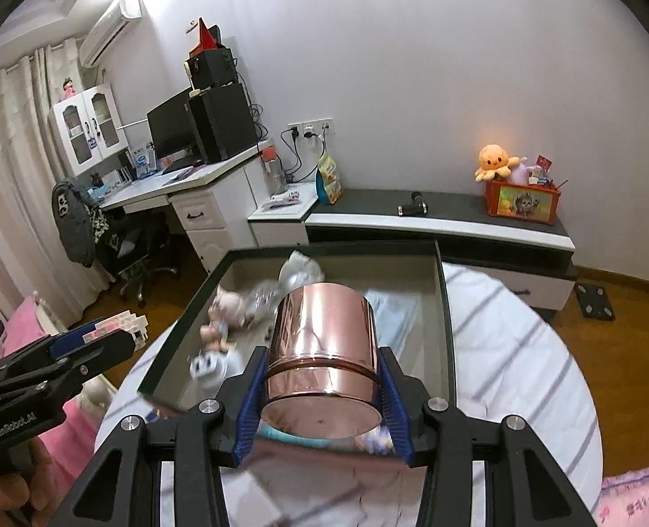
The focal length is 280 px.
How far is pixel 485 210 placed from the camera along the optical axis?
103.7 centimetres

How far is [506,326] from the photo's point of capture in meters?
0.247

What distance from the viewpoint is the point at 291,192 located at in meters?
1.424

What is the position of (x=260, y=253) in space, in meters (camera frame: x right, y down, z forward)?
(-0.086, -0.014, 0.365)

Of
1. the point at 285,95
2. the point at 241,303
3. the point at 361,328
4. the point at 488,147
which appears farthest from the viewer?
the point at 285,95

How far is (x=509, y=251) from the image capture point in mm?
897

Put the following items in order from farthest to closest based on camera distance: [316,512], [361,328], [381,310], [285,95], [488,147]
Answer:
[285,95]
[488,147]
[381,310]
[316,512]
[361,328]

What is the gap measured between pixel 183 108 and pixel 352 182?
42.15 inches

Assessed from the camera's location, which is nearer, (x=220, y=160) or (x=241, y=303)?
(x=241, y=303)

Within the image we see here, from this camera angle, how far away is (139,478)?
4.0 centimetres

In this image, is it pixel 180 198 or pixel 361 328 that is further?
pixel 180 198

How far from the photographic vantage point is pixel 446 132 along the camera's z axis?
1.061 metres

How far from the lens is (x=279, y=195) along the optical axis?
1.412 meters

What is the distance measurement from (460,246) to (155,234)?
1.847m

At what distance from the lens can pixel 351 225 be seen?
44.11 inches

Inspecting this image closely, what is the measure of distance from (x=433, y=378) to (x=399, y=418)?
0.582 feet

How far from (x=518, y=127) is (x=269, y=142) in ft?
4.080

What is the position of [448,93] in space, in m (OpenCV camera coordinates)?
(0.535, -0.750, 0.946)

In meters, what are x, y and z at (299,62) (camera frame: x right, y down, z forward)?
(-0.118, -0.983, 1.077)

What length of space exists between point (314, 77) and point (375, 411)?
140.1 centimetres

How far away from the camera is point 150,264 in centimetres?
180.7

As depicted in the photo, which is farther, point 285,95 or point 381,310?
point 285,95

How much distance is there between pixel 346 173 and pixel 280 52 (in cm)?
74.1
